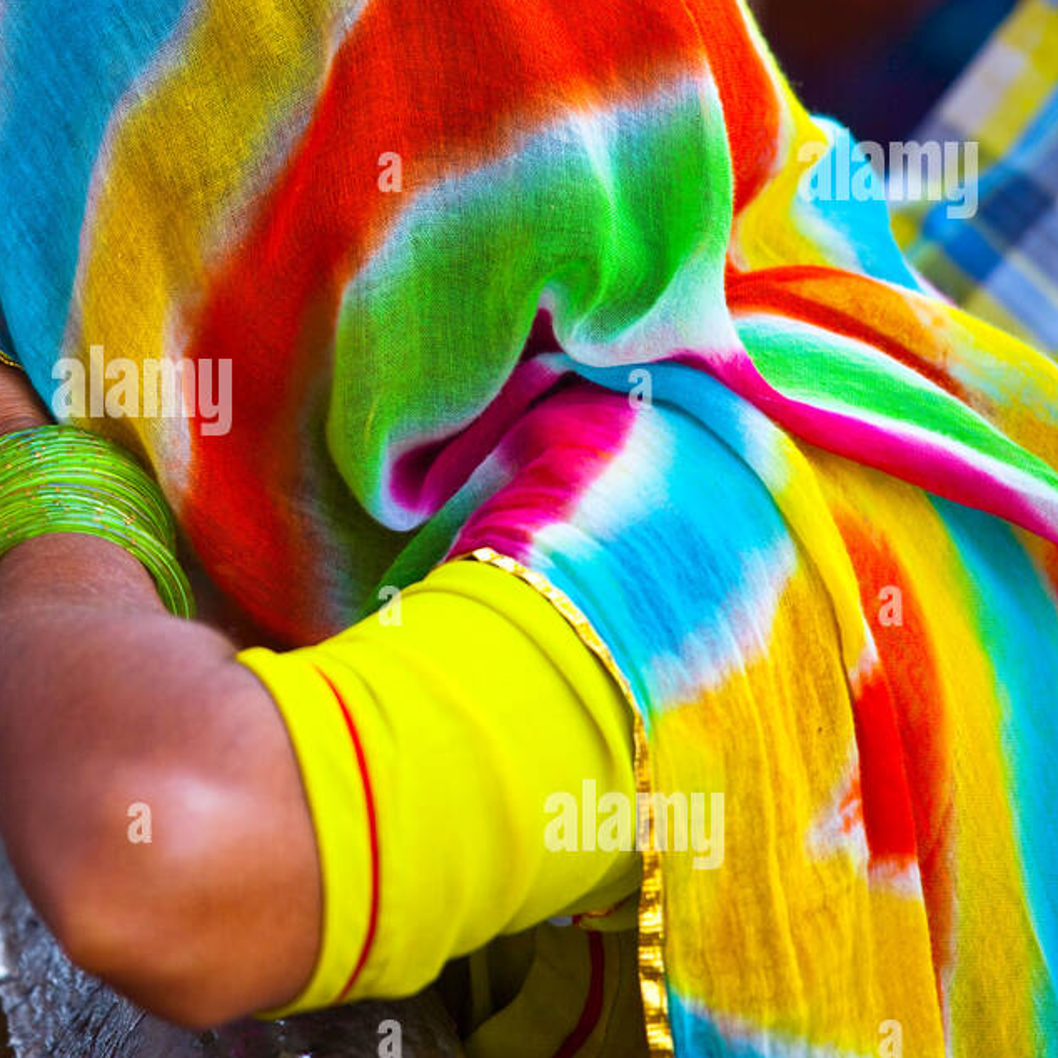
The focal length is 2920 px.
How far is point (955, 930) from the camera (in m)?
0.831
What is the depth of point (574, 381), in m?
0.845
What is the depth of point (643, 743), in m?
0.760
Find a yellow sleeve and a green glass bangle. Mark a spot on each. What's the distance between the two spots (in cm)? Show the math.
Yellow sleeve: pixel (448, 775), depth ≈ 73.6 cm
Green glass bangle: pixel (40, 508), depth ≈ 82.3 cm
Difference across the image ≈ 12.5 cm
Depth difference = 82.3 - 73.6 = 8.7 cm
Distance = √(difference across the image² + depth difference²) = √(12.5² + 8.7²) = 15.2 cm
